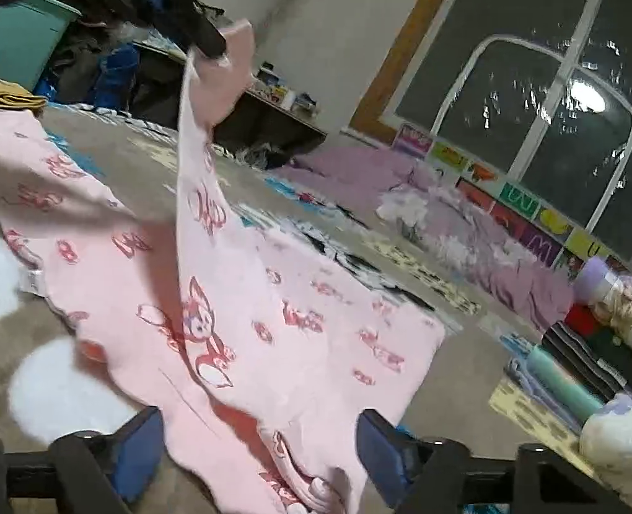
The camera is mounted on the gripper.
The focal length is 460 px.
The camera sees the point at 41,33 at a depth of 99.9 centimetres.
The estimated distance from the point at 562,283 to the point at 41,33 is 185.9 centimetres.
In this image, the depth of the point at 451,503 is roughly 6.7 centimetres.
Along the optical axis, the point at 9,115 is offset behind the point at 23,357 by 22.0 centimetres.
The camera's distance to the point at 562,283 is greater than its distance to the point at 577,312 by 102.0 centimetres.
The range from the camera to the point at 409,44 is 198.6 centimetres.
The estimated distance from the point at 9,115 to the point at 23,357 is 34.2 centimetres.
